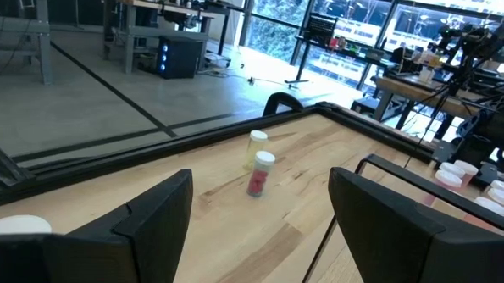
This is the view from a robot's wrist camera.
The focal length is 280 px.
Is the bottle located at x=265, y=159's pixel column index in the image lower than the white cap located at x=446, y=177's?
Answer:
yes
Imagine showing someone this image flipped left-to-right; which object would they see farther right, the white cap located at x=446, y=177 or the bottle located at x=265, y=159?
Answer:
the bottle
